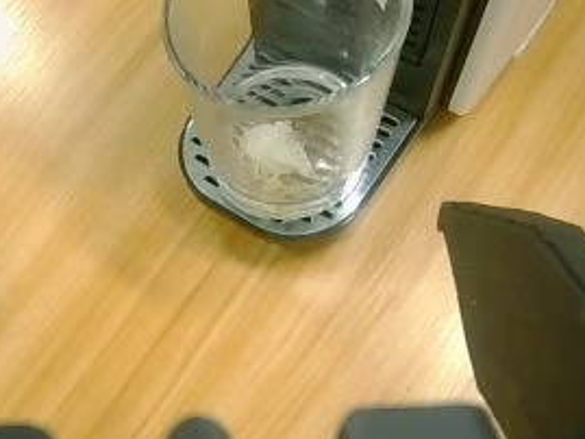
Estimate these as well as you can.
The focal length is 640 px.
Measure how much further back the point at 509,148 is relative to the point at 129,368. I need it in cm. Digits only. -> 4
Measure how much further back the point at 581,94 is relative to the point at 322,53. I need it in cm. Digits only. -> 5
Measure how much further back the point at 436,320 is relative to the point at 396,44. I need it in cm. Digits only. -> 7
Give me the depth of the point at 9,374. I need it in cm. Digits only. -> 26
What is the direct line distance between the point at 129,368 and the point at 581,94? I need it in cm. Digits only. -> 23
